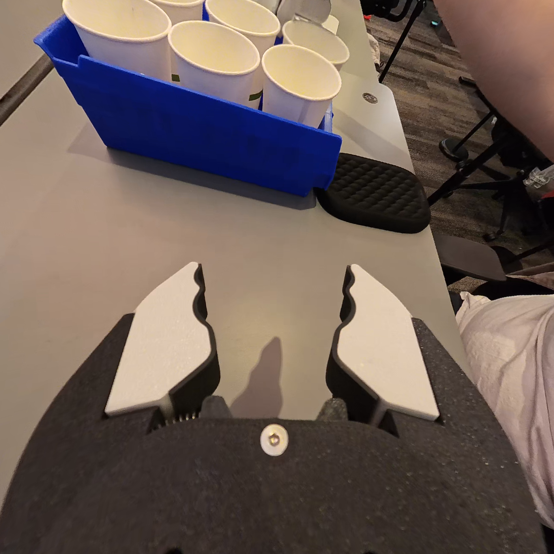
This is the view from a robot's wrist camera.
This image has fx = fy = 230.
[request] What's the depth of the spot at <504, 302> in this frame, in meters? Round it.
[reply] 0.43 meters
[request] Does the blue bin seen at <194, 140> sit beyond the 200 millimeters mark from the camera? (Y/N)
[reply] Y
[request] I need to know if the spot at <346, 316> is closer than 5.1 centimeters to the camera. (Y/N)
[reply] N
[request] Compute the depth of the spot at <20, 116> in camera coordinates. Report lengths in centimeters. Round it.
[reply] 28 centimeters
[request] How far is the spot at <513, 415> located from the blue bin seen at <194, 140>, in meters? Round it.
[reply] 0.53 meters
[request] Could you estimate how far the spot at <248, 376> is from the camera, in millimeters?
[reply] 218 millimeters
